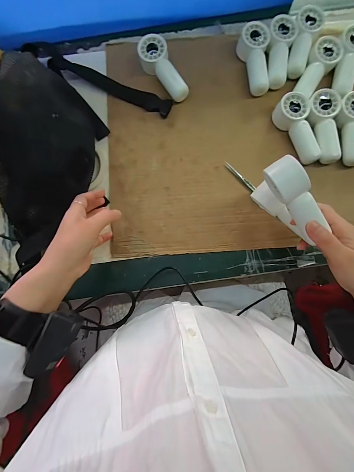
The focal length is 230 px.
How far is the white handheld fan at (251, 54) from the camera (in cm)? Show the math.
Edge pixels: (255, 21), (252, 96)
Physical span ≈ 12.7 cm
Span in the image = sqrt((255 - 252)^2 + (96 - 21)^2) = 75 px
Depth = focal length * physical span / span in the image = 230 * 12.7 / 75 = 38.9 cm
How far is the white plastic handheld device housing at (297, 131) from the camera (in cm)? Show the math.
Edge pixels: (288, 92), (305, 165)
Physical span ≈ 11.9 cm
Span in the image = sqrt((305 - 288)^2 + (165 - 92)^2) = 75 px
Depth = focal length * physical span / span in the image = 230 * 11.9 / 75 = 36.5 cm
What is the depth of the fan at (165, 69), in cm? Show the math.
Edge pixels: (144, 35), (178, 103)
Physical span ≈ 12.6 cm
Span in the image = sqrt((178 - 144)^2 + (103 - 35)^2) = 76 px
Depth = focal length * physical span / span in the image = 230 * 12.6 / 76 = 38.1 cm
